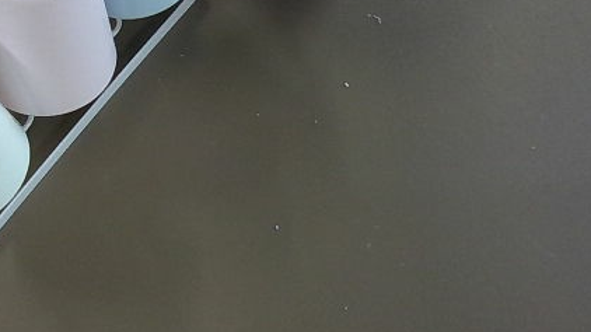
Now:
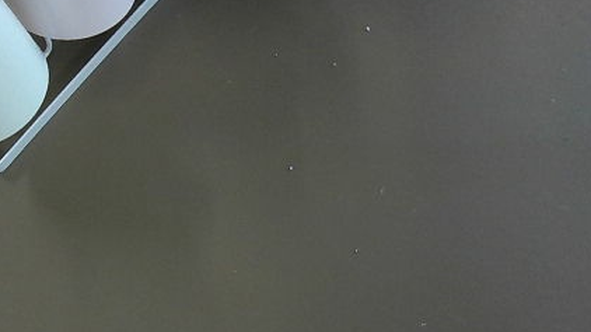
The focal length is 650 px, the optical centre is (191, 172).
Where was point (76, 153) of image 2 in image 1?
[61, 222]
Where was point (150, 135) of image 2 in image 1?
[135, 200]
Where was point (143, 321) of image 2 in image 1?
out of view
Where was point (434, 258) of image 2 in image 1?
[426, 313]
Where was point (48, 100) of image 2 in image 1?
[30, 173]
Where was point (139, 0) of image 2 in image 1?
[118, 69]
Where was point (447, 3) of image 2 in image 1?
[423, 56]
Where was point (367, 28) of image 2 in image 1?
[346, 84]
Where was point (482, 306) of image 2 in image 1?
out of view
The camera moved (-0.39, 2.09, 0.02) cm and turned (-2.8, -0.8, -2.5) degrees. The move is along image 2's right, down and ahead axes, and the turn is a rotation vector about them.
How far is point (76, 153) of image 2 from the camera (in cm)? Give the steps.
Same point in image 1: (61, 222)
Lens distortion: small
With the camera's turn undone = (61, 222) rotated by (2.8, 0.8, 2.5) degrees = (69, 185)
Shift in y = 185 - 153 = 32 px
Pixels from centre = 185 - 172 = 13 px
Depth = (focal length × move down - pixels from centre × move ahead) / shift = (650 × 2.09 - 13 × 0.02) / 32 = (1358.5 - 0.26) / 32 = 1358.24 / 32 = 42.4 cm
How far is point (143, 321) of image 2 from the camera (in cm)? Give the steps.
Same point in image 1: out of view, so can't triangulate
Estimated depth ≈ 40.4 cm
